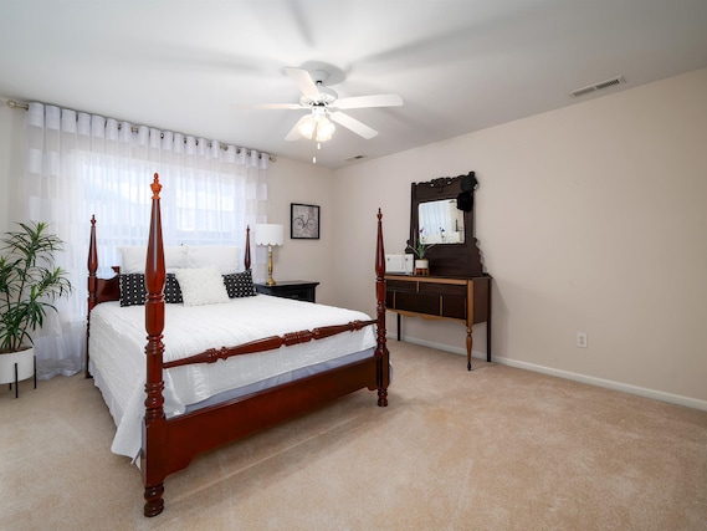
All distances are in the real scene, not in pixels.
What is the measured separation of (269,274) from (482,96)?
120 inches

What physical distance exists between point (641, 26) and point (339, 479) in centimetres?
305

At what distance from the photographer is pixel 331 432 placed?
7.36 ft

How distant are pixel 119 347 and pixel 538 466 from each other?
7.99ft

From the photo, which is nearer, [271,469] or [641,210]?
[271,469]

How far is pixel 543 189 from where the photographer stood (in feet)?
11.1

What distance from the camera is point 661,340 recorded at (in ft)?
9.10

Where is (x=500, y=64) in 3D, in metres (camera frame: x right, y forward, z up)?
(1.02, 2.46, 1.40)

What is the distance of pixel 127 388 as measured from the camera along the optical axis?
1.77m

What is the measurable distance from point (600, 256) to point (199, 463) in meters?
3.38

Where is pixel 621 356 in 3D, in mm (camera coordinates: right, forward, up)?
(2230, 2957, -753)

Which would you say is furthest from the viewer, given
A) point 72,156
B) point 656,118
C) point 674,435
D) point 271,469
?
point 72,156

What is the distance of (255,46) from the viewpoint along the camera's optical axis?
7.31 feet

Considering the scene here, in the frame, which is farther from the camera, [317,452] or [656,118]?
[656,118]

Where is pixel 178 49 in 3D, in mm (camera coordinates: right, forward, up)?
(-1135, 2248, 1399)

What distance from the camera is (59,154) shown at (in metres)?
3.18

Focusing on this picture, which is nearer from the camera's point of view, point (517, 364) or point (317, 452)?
point (317, 452)

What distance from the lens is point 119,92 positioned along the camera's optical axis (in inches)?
113

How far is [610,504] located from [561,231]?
229 cm

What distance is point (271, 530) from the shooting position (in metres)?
1.44

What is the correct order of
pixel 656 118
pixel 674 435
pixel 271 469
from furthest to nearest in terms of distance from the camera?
pixel 656 118, pixel 674 435, pixel 271 469

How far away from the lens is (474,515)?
1540mm

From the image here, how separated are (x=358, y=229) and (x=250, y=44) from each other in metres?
3.12
